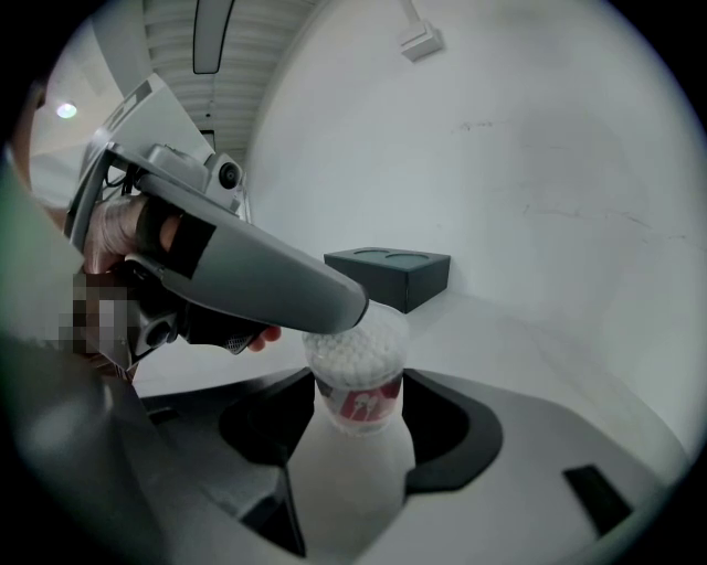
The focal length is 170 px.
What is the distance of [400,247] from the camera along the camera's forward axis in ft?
1.279

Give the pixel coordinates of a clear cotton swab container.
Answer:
(356, 386)

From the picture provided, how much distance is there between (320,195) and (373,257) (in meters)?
0.461

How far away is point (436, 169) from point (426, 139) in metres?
0.071

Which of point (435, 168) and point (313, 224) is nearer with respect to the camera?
point (435, 168)

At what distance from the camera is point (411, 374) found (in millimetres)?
80

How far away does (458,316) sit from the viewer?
0.736ft

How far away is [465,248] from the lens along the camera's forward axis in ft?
0.889

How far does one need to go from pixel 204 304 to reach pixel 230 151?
3676mm

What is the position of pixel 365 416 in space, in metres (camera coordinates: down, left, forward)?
(0.077, -0.006, 0.081)

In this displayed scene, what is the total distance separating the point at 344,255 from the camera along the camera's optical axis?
0.353 meters

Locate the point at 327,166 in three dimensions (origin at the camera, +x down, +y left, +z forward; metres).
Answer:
(-0.431, 0.100, 0.534)

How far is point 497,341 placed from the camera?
0.535 feet

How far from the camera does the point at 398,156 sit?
12.69 inches

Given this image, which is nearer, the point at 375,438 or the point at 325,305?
the point at 325,305

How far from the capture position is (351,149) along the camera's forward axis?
0.425 metres

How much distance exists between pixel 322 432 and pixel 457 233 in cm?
34.5

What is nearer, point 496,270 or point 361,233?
point 496,270
